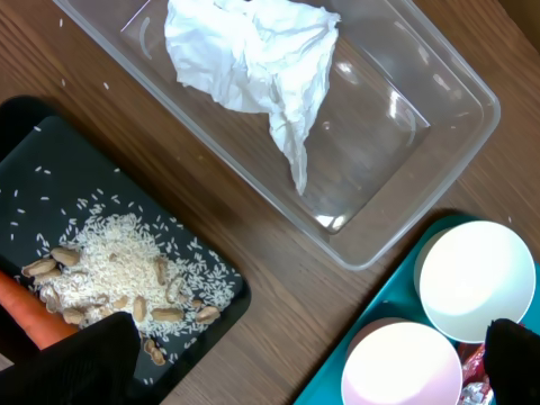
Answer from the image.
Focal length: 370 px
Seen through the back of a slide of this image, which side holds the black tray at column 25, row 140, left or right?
Right.
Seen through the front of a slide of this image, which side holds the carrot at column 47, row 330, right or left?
Left.
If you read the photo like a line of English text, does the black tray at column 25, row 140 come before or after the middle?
Before.
